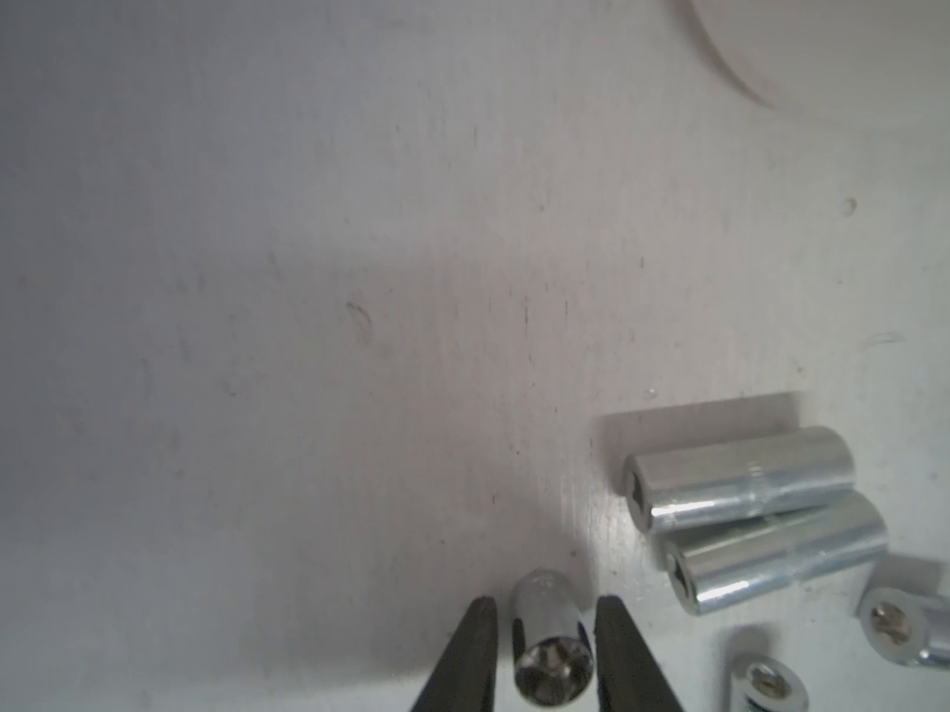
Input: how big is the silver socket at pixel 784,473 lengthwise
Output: Somewhere around 5.1 centimeters.
